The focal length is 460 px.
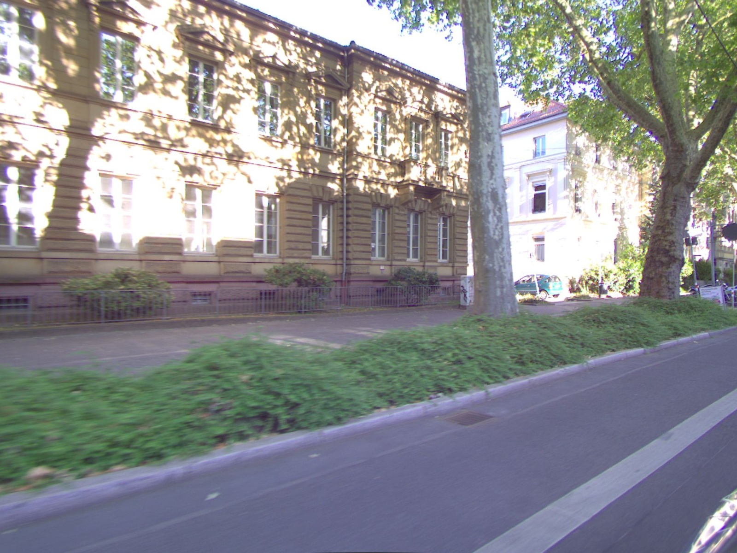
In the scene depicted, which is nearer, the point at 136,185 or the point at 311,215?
the point at 136,185

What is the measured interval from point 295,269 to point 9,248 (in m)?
7.75

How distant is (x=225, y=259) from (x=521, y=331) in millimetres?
11291

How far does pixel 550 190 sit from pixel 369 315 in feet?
78.6

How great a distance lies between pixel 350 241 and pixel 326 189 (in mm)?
2244

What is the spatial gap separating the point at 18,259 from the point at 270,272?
21.9ft

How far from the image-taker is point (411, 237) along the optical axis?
70.6 ft

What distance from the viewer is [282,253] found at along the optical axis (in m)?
17.5

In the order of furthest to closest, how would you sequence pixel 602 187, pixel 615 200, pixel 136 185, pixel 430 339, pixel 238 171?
pixel 615 200 > pixel 602 187 > pixel 238 171 > pixel 136 185 > pixel 430 339

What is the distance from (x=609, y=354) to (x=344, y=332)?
552 cm

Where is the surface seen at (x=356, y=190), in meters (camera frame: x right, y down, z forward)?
(-0.49, -3.44, 18.92)

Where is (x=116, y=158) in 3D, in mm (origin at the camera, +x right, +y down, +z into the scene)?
(-7485, -3380, 13582)

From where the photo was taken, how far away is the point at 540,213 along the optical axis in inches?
1328

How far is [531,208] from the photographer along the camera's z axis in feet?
113

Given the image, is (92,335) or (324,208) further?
(324,208)

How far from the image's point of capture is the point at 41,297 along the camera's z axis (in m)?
12.4

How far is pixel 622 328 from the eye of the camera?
941cm

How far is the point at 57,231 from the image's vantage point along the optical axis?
12727mm

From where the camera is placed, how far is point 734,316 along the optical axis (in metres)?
14.2

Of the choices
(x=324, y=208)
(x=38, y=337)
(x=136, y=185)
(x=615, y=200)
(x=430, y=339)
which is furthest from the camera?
(x=615, y=200)

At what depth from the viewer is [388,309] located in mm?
16140

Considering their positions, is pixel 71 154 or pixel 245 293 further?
pixel 245 293

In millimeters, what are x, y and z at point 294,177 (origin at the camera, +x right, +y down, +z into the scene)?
(-2853, -3673, 17620)
